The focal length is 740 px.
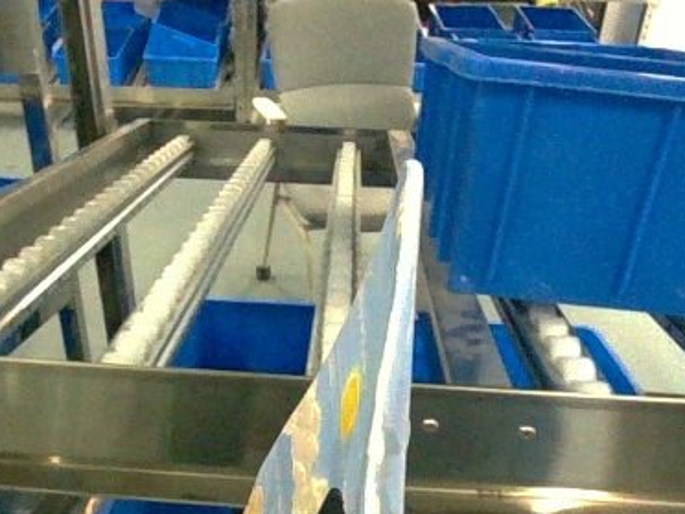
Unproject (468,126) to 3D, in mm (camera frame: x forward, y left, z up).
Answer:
(551, -90, 92)

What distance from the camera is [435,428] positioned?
1.489 ft

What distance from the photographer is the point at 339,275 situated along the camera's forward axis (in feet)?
2.30

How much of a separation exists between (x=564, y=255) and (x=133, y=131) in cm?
82.8

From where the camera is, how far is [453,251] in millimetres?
579

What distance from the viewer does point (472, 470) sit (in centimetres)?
46.6

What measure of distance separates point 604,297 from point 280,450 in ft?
1.58

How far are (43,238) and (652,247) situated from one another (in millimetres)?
568

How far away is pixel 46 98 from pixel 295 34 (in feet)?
2.89

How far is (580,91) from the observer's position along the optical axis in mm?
518

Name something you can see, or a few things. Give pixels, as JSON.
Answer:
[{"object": "conveyor", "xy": [153, 244]}]

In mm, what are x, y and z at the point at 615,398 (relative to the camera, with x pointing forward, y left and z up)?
(443, -162, -85)

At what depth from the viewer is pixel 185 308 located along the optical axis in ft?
2.13

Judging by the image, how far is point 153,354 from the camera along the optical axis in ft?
1.81

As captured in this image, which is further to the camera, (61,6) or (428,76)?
(61,6)

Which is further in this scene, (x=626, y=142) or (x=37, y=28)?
(x=37, y=28)

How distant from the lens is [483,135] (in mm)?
538

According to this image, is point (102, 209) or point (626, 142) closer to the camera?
point (626, 142)
